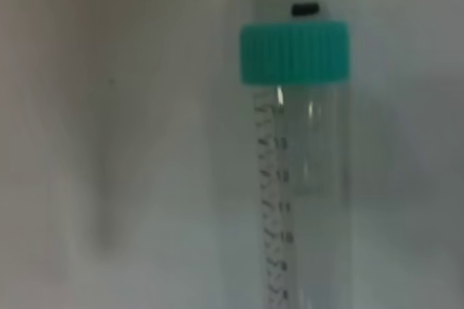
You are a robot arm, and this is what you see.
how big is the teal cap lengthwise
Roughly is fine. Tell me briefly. Approximately 2 centimetres.
